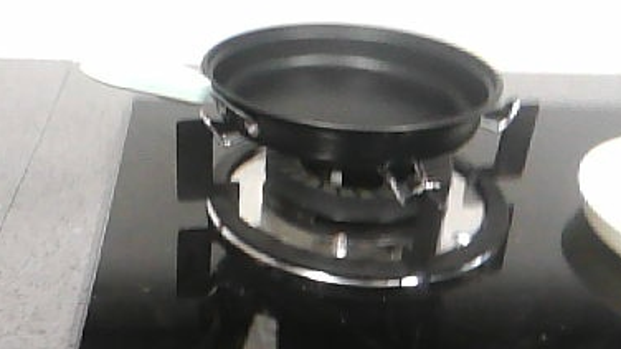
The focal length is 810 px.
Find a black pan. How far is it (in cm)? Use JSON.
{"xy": [337, 95], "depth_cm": 48.1}
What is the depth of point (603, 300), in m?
0.423
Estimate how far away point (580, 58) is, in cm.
73.6
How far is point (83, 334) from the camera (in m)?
0.385
